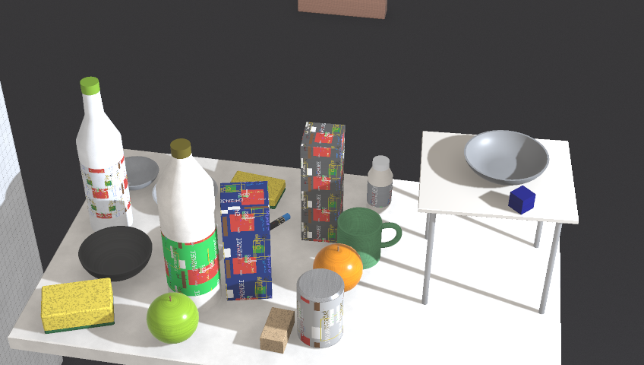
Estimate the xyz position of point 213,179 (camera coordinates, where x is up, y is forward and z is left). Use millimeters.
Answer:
(5, 1896, 202)

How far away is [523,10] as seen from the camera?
3877mm

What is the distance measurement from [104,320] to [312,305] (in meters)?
0.348

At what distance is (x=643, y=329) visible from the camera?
2.572 m

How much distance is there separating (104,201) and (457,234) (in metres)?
0.627

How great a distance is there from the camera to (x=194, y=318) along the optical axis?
5.195ft

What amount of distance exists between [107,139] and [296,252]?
1.243ft

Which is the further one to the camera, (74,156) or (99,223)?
(74,156)

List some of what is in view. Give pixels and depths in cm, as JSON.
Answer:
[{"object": "block", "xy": [522, 200], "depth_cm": 150.8}, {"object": "can", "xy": [320, 308], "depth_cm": 154.3}]

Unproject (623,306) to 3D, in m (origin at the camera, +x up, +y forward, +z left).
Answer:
(-0.323, 2.635, -0.785)

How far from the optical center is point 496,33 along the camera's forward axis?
3735 mm

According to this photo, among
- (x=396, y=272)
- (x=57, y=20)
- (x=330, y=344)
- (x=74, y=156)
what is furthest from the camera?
(x=57, y=20)

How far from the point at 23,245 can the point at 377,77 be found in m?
1.639

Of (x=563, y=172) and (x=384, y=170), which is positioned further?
(x=384, y=170)

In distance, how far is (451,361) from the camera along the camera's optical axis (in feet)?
5.193

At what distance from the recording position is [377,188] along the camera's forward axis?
1.825m

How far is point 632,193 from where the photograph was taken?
3.004 m

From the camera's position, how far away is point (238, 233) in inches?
62.77
